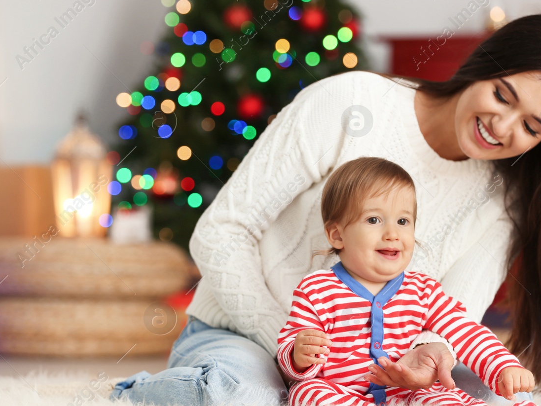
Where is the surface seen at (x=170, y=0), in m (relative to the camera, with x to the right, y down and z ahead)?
(-0.41, -0.83, 2.86)

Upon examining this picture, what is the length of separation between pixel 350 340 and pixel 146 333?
1549mm

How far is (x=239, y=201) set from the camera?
1.22 metres

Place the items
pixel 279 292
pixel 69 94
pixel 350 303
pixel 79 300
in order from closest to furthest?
pixel 350 303 < pixel 279 292 < pixel 79 300 < pixel 69 94

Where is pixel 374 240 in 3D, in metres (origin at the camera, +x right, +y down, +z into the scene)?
(0.15, 0.06, 1.01)

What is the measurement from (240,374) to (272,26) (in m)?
2.00

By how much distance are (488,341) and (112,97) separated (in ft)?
9.17

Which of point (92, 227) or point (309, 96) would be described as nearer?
point (309, 96)

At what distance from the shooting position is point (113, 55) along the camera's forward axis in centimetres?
346

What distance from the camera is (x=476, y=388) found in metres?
1.11

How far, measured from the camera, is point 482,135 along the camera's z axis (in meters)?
1.18

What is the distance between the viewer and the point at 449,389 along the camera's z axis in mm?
986

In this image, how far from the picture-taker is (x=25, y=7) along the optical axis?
3.05 meters

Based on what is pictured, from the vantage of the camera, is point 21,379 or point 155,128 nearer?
point 21,379

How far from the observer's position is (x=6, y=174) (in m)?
2.98

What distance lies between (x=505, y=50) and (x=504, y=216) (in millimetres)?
322

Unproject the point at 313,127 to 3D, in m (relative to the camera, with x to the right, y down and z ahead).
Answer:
(0.08, -0.14, 1.25)

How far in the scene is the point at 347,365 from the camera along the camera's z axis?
3.31ft

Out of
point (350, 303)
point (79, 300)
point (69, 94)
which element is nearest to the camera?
point (350, 303)

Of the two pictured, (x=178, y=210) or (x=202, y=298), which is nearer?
(x=202, y=298)

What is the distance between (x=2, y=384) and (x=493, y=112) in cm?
97

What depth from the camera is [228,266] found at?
1178 millimetres

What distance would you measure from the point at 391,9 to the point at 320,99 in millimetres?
2281
